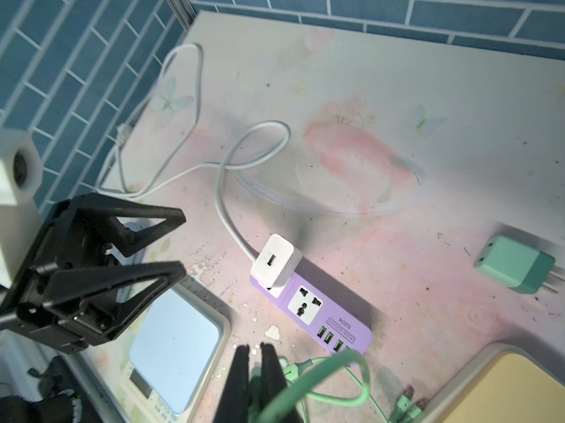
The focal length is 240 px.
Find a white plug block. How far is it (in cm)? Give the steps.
Position in the image: (278, 260)
Endpoints: (261, 285), (289, 242)
Apparent span = sqrt((289 - 261)^2 + (285 - 242)^2) = 51 px
Physical span ≈ 5.6 cm
Distance = focal length * physical span / apparent span = 240 * 5.6 / 51 = 26.4 cm
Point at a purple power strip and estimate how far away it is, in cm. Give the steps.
Position in the image: (334, 320)
Endpoints: (299, 325), (324, 294)
Apparent span = sqrt((324 - 299)^2 + (325 - 294)^2) = 40 px
Physical span ≈ 4.8 cm
Distance = focal length * physical span / apparent span = 240 * 4.8 / 40 = 28.8 cm
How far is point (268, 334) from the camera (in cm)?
33.7
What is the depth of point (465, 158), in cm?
30.5
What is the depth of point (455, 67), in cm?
33.7
